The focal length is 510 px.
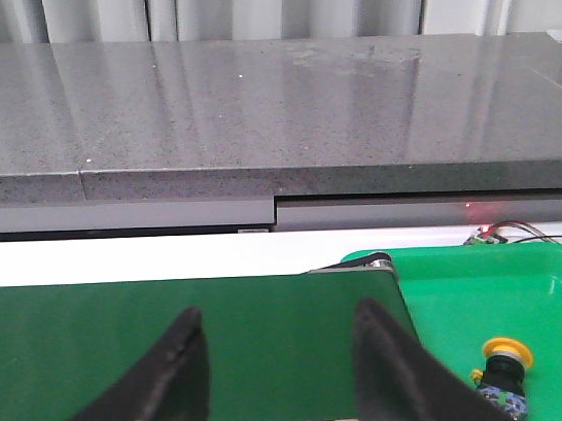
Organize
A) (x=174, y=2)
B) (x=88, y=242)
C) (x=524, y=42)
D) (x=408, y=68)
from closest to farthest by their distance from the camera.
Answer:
1. (x=88, y=242)
2. (x=408, y=68)
3. (x=524, y=42)
4. (x=174, y=2)

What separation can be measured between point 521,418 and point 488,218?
0.31m

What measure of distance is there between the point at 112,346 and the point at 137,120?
388mm

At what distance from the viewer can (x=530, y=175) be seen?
1.941ft

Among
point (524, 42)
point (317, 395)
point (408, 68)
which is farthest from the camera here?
point (524, 42)

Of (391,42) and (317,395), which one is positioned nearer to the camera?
(317,395)

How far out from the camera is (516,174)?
589mm

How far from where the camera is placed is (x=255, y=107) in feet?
2.41

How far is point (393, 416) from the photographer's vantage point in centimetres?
8.3

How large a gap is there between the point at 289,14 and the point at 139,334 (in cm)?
94.1

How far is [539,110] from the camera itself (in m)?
0.71

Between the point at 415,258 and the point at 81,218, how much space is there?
393 millimetres

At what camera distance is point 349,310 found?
16.32 inches

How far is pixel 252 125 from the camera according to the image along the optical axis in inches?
26.74

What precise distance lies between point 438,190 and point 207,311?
1.058ft

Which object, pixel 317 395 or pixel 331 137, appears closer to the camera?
pixel 317 395

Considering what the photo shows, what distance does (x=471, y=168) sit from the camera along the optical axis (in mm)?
582

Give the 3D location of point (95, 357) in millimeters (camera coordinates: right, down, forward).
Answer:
(-137, 108, 375)

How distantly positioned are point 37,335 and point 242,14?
93.4 centimetres

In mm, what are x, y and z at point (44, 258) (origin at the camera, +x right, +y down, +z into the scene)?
(-272, 56, 585)

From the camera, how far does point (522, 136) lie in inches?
25.02

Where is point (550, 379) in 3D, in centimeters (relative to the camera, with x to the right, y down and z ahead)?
(22.6, 14.2, 43.6)
